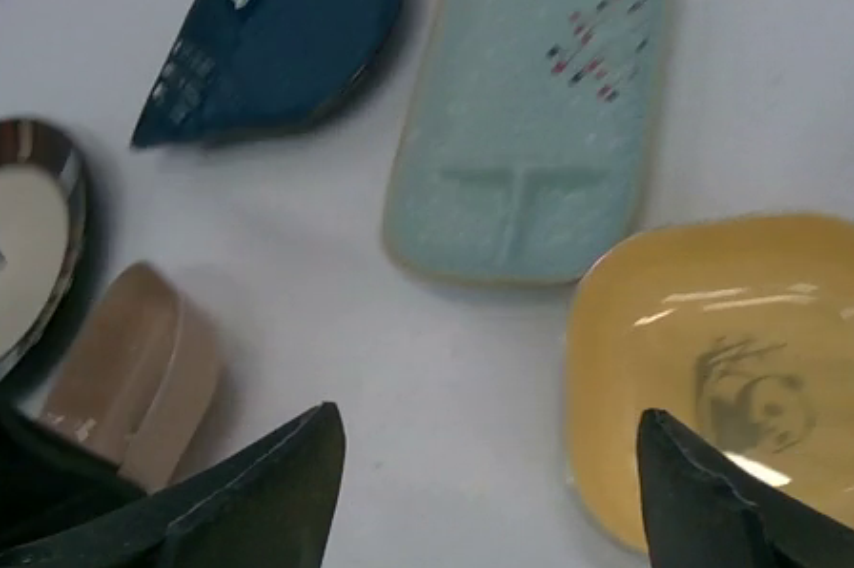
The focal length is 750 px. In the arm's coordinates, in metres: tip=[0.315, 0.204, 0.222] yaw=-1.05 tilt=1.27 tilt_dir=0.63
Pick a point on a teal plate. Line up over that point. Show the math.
Teal plate: pixel (527, 136)
Going straight down, the gripper lands at: (655, 535)
Offset right in the picture ≈ -0.053 m
Offset up in the picture ≈ 0.207 m
Picture right, in the arm's axes = (cos(yaw), sin(yaw)) = (cos(-1.05), sin(-1.05)) = (0.498, -0.867)
Picture up, in the arm's axes = (-sin(yaw), cos(yaw)) = (0.867, 0.498)
Move = offset right × picture right + offset up × picture up = -0.053 × (0.498, -0.867) + 0.207 × (0.867, 0.498) = (0.153, 0.149) m
New position = tip + move = (0.315, 0.204) + (0.153, 0.149) = (0.468, 0.353) m
Length of the move = √(0.153² + 0.149²) = 0.214 m
Lined up before moving (within 0.02 m)? 0.214 ≥ 0.02, so no
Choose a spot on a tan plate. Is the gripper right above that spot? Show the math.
Tan plate: pixel (769, 330)
Going straight down, the gripper lands at: (655, 535)
Offset right in the picture ≈ 0.056 m
Offset up in the picture ≈ 0.086 m
Picture right, in the arm's axes = (cos(yaw), sin(yaw)) = (cos(-1.05), sin(-1.05)) = (0.498, -0.867)
Picture up, in the arm's axes = (-sin(yaw), cos(yaw)) = (0.867, 0.498)
Move = offset right × picture right + offset up × picture up = 0.056 × (0.498, -0.867) + 0.086 × (0.867, 0.498) = (0.102, -0.006) m
New position = tip + move = (0.315, 0.204) + (0.102, -0.006) = (0.417, 0.198) m
Length of the move = √(0.102² + (-0.006)²) = 0.102 m
Lined up (within 0.02 m)? 0.102 ≥ 0.02, so no
